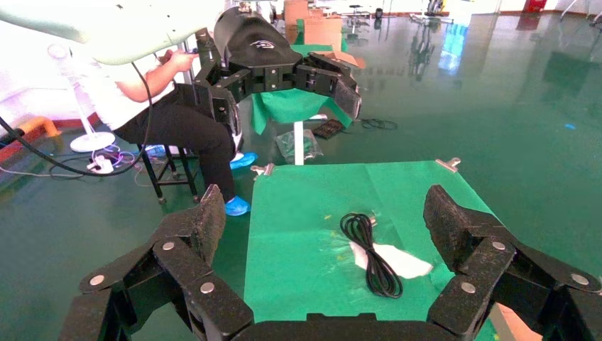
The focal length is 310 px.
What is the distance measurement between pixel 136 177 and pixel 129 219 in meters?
0.410

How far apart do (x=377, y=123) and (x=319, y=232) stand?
1.991 m

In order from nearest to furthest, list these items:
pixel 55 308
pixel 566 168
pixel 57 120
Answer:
pixel 55 308, pixel 566 168, pixel 57 120

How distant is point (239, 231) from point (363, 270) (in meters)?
1.152

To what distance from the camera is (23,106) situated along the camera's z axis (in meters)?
2.422

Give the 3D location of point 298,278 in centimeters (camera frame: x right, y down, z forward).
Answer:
(-0.8, 19.6, 58.4)

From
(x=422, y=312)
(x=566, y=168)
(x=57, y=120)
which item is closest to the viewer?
(x=422, y=312)

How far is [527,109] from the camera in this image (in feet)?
8.665

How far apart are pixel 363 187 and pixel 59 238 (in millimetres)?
1659

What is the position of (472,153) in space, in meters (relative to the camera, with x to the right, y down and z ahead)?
(1.153, -0.137, 2.096)

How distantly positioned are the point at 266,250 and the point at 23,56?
8.946 ft

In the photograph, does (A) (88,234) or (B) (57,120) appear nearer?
(A) (88,234)

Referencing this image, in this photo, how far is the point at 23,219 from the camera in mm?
1712

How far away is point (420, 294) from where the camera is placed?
55.1cm

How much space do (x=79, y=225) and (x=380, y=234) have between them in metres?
1.724

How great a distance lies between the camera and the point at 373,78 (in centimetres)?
335.9

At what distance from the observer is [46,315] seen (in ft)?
4.109

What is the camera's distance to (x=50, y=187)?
6.433ft

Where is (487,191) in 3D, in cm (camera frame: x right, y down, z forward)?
(105.4, 10.0, 175.9)

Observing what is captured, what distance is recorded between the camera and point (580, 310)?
0.255 ft

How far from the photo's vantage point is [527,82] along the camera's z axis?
10.395ft

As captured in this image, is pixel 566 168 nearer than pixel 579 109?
Yes

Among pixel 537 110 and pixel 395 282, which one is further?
pixel 537 110
